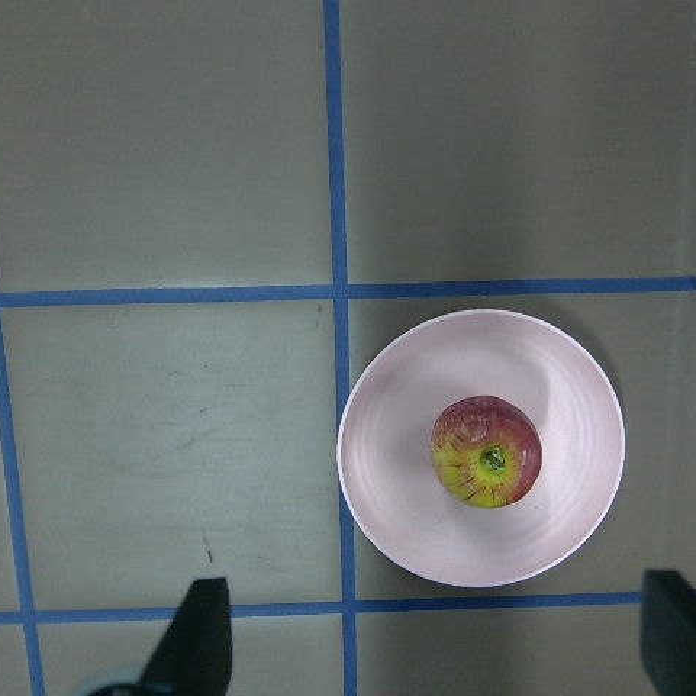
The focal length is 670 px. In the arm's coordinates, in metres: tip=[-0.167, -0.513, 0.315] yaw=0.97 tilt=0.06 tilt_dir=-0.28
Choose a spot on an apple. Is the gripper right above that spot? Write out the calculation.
Apple: pixel (485, 441)
Going straight down, the gripper lands at: (387, 361)
Error right in the picture ≈ 0.059 m
Error up in the picture ≈ -0.042 m
Picture right, in the arm's axes = (cos(yaw), sin(yaw)) = (cos(0.97), sin(0.97)) = (0.565, 0.825)
Picture up, in the arm's axes = (-sin(yaw), cos(yaw)) = (-0.825, 0.565)
Move = error right × picture right + error up × picture up = 0.059 × (0.565, 0.825) + (-0.042) × (-0.825, 0.565) = (0.068, 0.025) m
Target = tip + move = (-0.167, -0.513) + (0.068, 0.025) = (-0.099, -0.488) m
Distance to move = √(0.068² + 0.025²) = 0.072 m
Lined up (within 0.02 m)? 0.072 ≥ 0.02, so no
